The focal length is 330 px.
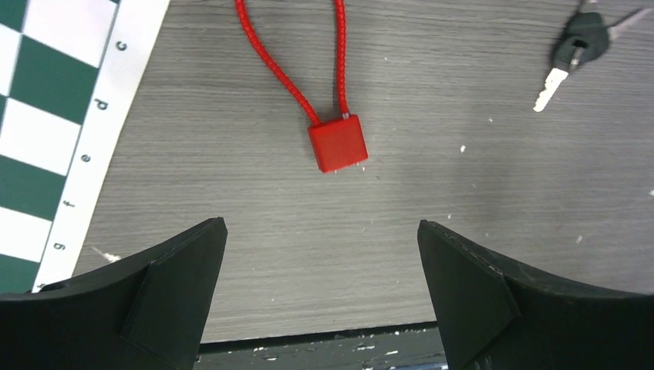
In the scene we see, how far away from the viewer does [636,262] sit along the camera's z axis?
37.0 cm

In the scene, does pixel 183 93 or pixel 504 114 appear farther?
pixel 504 114

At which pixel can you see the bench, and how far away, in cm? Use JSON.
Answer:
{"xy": [432, 185], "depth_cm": 27.0}

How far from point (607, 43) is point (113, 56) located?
32.5 centimetres

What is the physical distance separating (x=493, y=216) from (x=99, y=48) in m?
0.317

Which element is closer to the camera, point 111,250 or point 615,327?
point 615,327

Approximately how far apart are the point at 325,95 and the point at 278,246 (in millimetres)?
124

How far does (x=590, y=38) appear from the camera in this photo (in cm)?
22.7

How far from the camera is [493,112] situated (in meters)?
0.251

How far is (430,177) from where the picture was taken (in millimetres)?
266

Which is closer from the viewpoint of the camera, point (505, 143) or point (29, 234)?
point (29, 234)

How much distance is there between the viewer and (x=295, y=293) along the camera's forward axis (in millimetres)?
293

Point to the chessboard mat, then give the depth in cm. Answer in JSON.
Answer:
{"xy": [46, 116], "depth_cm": 19.3}

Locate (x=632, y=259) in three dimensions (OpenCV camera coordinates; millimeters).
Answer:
(339, 82, 367)

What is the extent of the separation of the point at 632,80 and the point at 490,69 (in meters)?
0.129

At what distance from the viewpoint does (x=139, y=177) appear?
221mm

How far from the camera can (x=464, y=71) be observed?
23.2 cm

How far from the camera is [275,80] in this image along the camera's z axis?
0.210 metres

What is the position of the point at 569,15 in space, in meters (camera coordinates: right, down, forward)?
(0.168, -0.118, 0.228)

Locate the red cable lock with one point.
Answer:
(338,144)
